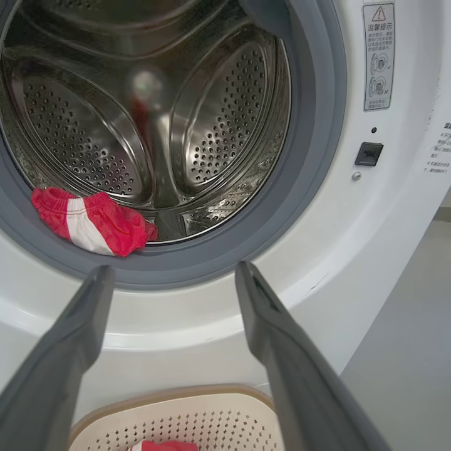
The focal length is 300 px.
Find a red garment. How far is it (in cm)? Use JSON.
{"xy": [106, 229], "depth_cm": 33.2}
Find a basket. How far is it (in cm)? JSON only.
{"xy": [218, 417], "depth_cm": 41.3}
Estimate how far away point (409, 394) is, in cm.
55.2
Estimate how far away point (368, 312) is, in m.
0.369
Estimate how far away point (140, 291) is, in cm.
33.3
